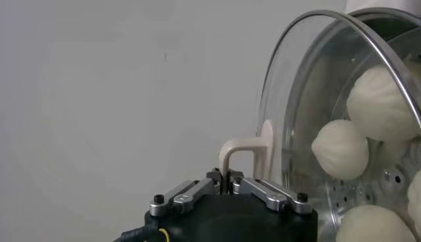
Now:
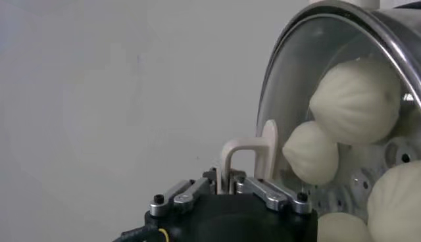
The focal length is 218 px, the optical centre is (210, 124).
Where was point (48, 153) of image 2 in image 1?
[78, 145]
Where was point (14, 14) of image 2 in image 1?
[53, 14]
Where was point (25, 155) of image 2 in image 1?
[57, 146]
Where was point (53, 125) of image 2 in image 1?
[84, 119]
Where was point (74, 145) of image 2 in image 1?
[102, 138]
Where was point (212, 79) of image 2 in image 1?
[237, 78]
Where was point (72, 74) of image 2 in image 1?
[103, 71]
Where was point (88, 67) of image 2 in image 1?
[119, 64]
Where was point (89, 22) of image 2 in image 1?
[121, 22]
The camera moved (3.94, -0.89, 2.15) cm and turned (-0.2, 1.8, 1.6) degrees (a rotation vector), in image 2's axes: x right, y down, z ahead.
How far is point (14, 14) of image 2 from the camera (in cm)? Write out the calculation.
In image 1: (53, 14)
Lens distortion: small
Corrected for the turn = (53, 14) rotated by (0.2, -1.8, -1.6) degrees = (39, 15)
Disparity in x = 39 - 14 = 25 px
Pixels from centre = 39 - 210 = -171 px
Depth = (focal length * move right - pixels from centre * move ahead) / disparity = (218 * 3.94 - (-171) * 2.15) / 25 = (858.92 - (-367.65)) / 25 = 1226.57 / 25 = 49.1 cm
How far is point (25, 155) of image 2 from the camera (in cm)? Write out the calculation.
In image 1: (57, 146)
Lens distortion: small
Corrected for the turn = (57, 146) rotated by (0.2, -1.8, -1.6) degrees = (47, 150)
Disparity in x = 47 - 25 = 22 px
Pixels from centre = 47 - 210 = -163 px
Depth = (focal length * move right - pixels from centre * move ahead) / disparity = (218 * 3.94 - (-163) * 2.15) / 22 = (858.92 - (-350.45)) / 22 = 1209.37 / 22 = 55.0 cm
